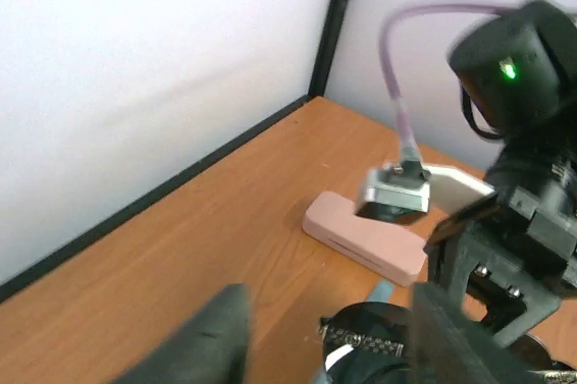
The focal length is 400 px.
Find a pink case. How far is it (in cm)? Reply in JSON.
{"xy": [385, 248], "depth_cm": 50.5}
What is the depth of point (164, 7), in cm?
43.3
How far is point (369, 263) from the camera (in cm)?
50.6
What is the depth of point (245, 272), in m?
0.466
